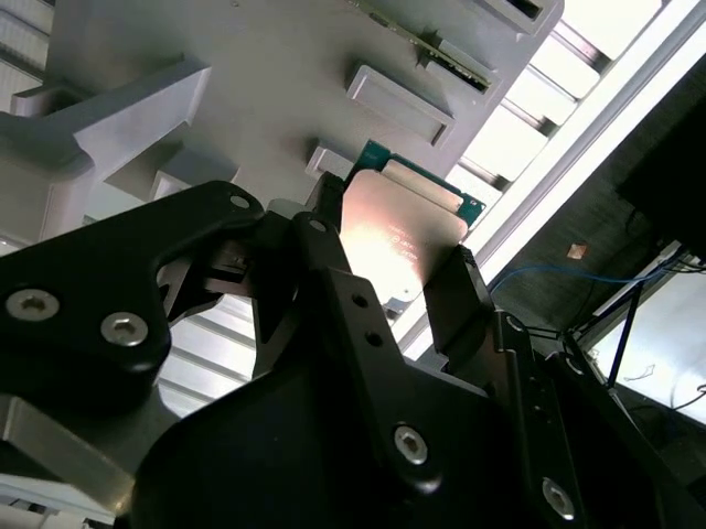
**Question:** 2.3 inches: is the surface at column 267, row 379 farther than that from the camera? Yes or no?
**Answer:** yes

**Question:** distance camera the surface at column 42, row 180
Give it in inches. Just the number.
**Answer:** 4.4

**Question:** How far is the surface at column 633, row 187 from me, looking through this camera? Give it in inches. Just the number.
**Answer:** 43.3

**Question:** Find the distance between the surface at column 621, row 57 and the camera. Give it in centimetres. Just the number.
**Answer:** 22.6

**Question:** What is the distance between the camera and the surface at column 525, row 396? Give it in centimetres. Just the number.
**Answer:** 8.7

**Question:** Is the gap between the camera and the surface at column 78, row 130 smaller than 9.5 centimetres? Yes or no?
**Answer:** no

